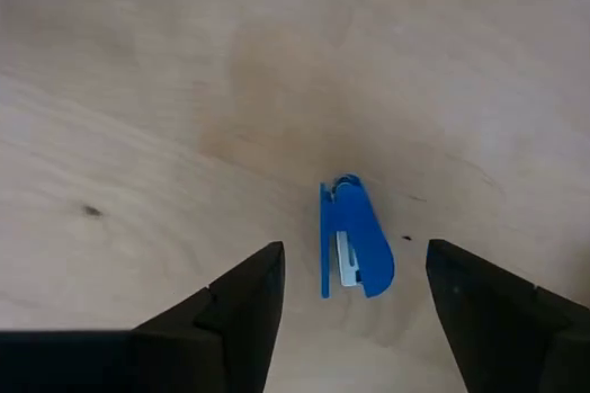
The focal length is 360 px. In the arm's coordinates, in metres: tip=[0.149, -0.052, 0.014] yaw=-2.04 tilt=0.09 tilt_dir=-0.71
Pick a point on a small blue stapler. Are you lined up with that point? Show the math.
Small blue stapler: at (351, 238)
Going straight down, the gripper lands at: (352, 247)
Gap right in the picture ~ 0.000 m
Gap up in the picture ~ 0.002 m
Picture right, in the arm's axes = (cos(yaw), sin(yaw)) = (cos(-2.04), sin(-2.04)) = (-0.452, -0.892)
Picture up, in the arm's axes = (-sin(yaw), cos(yaw)) = (0.892, -0.452)
Move = gap right * picture right + gap up * picture up = 0.000 * (-0.452, -0.892) + 0.002 * (0.892, -0.452) = (0.002, -0.001) m
Goal = tip + move = (0.149, -0.052) + (0.002, -0.001) = (0.151, -0.053) m
Distance to move = sqrt(0.002**2 + (-0.001)**2) = 0.002 m
Lined up (within 0.02 m)? 0.002 < 0.02, so yes
